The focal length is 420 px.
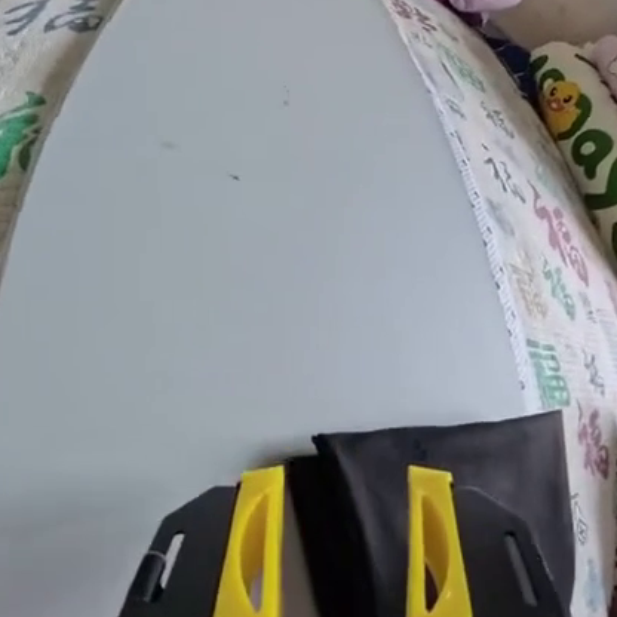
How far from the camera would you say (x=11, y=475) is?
5.77 inches

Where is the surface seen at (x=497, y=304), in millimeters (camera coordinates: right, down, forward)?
(206, -14, 439)

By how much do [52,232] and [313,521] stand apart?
21.7 centimetres

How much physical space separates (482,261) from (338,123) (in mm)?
216

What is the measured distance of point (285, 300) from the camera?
0.897 feet

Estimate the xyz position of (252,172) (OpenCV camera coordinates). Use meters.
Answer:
(-0.042, -0.103, 0.317)

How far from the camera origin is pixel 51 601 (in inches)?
4.95

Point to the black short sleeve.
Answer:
[490,472]

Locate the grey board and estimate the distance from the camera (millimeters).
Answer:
[223,227], 276 millimeters

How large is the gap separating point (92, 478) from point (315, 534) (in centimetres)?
11.9

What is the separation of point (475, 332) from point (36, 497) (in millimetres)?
371

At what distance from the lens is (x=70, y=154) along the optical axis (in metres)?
0.245

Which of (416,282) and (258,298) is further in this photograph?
(416,282)

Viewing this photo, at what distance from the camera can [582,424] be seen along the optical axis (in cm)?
47.7

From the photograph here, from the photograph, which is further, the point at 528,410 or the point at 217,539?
the point at 528,410

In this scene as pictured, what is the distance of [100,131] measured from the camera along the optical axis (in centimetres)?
26.5

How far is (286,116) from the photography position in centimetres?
38.0

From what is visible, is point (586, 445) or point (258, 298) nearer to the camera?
point (258, 298)

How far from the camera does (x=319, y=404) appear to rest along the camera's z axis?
0.246 metres
